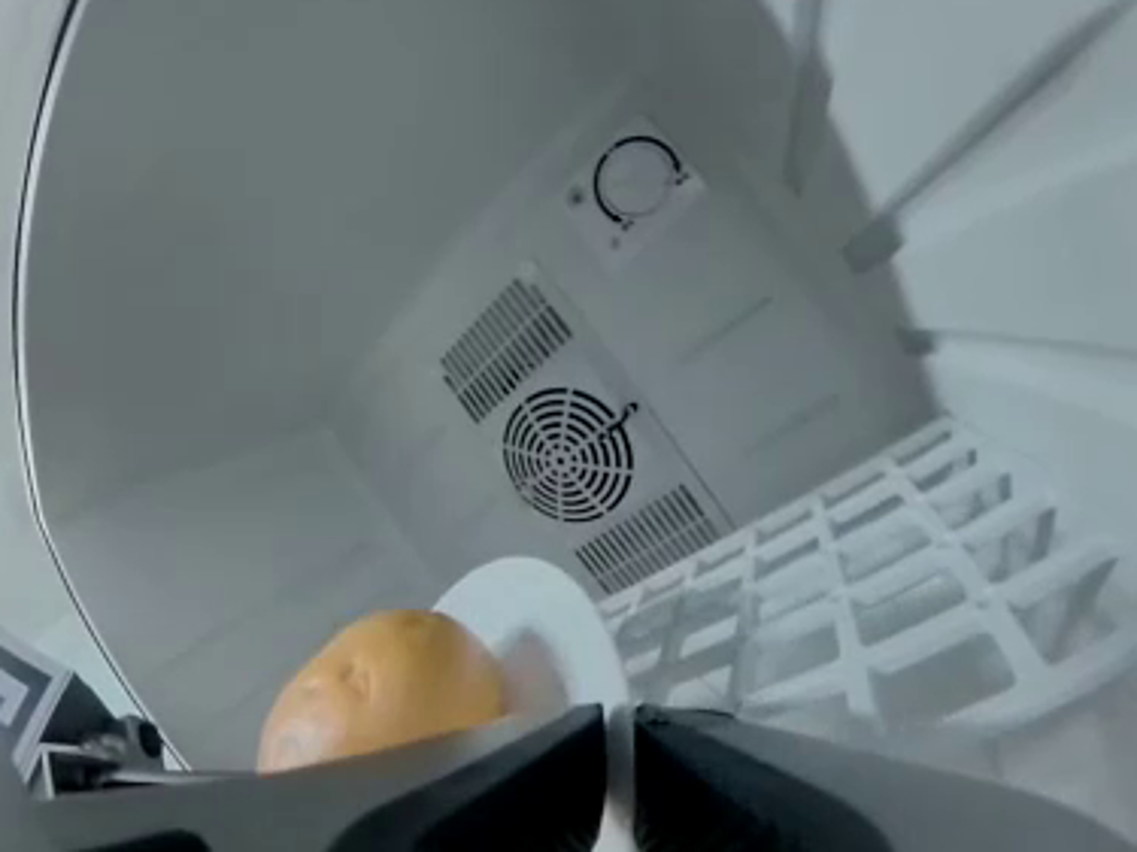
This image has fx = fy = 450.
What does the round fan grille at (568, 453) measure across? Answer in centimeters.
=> 7.6
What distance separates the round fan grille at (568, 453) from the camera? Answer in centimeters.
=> 25.0
